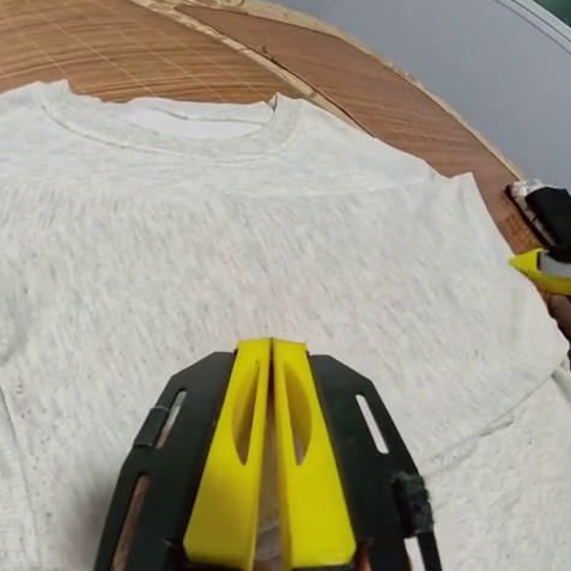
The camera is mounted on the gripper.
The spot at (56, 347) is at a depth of 146 mm.
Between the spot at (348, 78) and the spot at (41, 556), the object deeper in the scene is the spot at (348, 78).
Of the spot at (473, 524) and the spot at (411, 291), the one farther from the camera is the spot at (411, 291).
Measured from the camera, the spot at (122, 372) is 153 mm away.
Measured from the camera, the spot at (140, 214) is 218 mm away.
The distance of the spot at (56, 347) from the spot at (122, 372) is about 38 mm.
